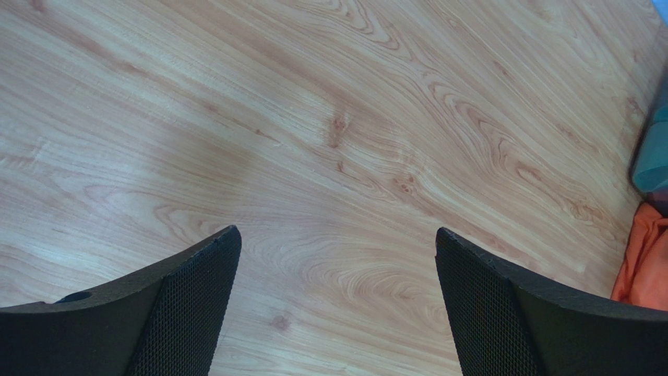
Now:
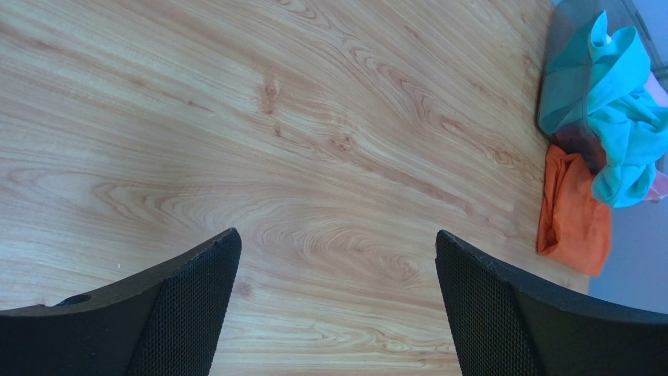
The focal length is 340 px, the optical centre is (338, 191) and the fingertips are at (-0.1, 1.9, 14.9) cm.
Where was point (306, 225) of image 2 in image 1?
[354, 265]
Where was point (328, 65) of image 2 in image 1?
[403, 99]
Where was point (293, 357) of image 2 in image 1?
out of view
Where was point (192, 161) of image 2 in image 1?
[250, 190]
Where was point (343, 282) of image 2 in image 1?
[382, 328]
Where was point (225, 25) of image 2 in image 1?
[303, 54]
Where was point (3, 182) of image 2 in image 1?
[79, 196]
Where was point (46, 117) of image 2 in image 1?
[124, 138]
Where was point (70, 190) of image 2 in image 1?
[135, 209]
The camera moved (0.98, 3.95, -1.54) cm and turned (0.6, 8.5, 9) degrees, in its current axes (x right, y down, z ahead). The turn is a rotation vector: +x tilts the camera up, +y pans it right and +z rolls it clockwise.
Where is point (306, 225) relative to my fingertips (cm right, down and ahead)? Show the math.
In image 1: (354, 265)
Lens distortion: small
Without the rotation = (354, 265) rotated by (-0.6, -8.5, -9) degrees = (315, 269)
Disparity in y = 269 − 225 = 44 px
Pixels from centre = 269 − 191 = 78 px
Depth = (focal length × move down − pixels from centre × move ahead) / disparity = (340 × 3.95 − 78 × (-1.54)) / 44 = (1343 − (-120.12)) / 44 = 1463.12 / 44 = 33.3 cm
Right of the camera = (x − centre x) × depth / focal length = (306 − 338) × 33.3 / 340 = -3.1 cm
Down from the camera = (y − centre y) × depth / focal length = (225 − 191) × 33.3 / 340 = 3.3 cm
Offset = (right, down, depth) − fingertips = (-3.1, 3.3, 33.3) − (-0.1, 1.9, 14.9) = (-3.0, 1.4, 18.4) cm
Is that point where the fingertips would close? no
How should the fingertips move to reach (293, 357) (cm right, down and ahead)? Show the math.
In image 1: out of view, so can't triangulate
Depth by eye ≈ 31.6 cm
Right of the camera ≈ -4.2 cm
Down from the camera ≈ 15.6 cm
Offset = (right, down, depth) − fingertips = (-4.2, 15.6, 31.6) − (-0.1, 1.9, 14.9) = (-4.1, 13.7, 16.7) cm
Is that point where the fingertips would close? no
